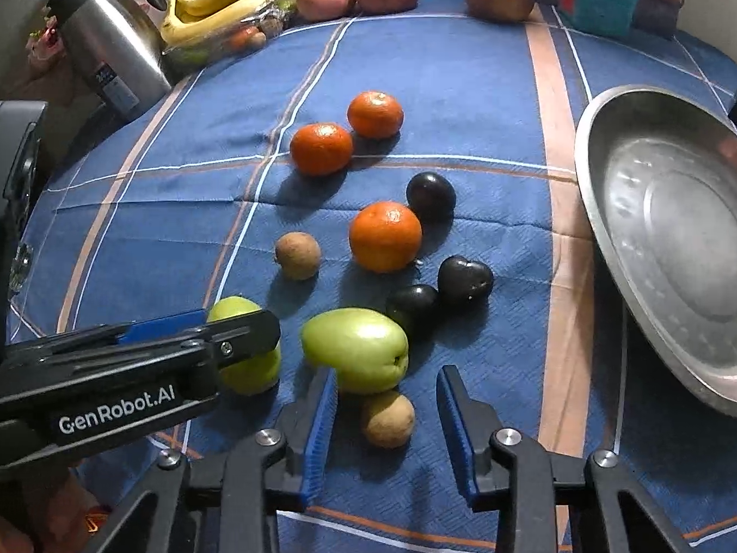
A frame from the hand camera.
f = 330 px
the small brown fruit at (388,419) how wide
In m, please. Somewhere near 0.024 m.
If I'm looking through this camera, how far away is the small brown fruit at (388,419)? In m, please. 0.136 m from the camera.
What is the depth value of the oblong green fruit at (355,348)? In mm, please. The depth is 134 mm.
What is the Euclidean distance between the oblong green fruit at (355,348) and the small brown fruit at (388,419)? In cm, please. ~3.5 cm
